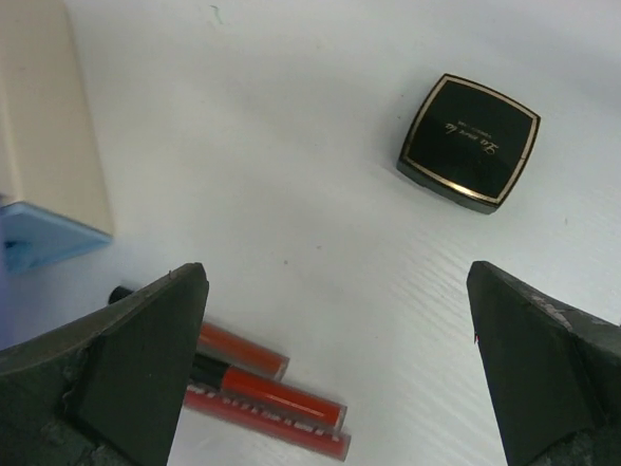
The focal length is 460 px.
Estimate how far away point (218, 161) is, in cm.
27.5
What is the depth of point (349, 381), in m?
0.244
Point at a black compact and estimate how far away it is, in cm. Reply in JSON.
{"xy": [474, 128], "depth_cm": 25.7}
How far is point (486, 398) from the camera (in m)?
0.241
